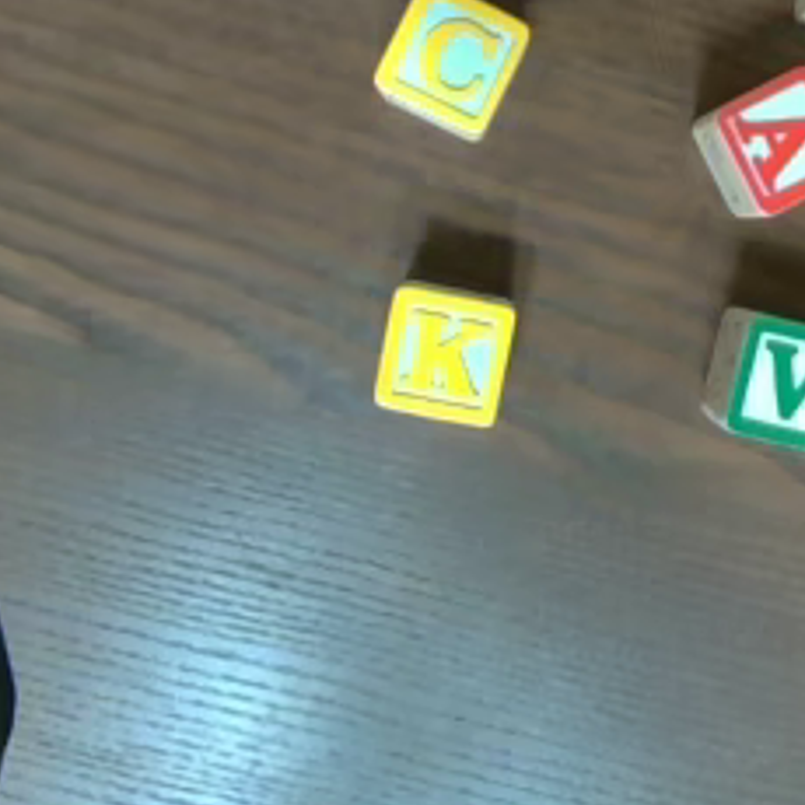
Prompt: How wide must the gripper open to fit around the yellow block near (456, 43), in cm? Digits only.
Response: 2.9

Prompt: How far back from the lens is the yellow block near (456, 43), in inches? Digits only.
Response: 10.9

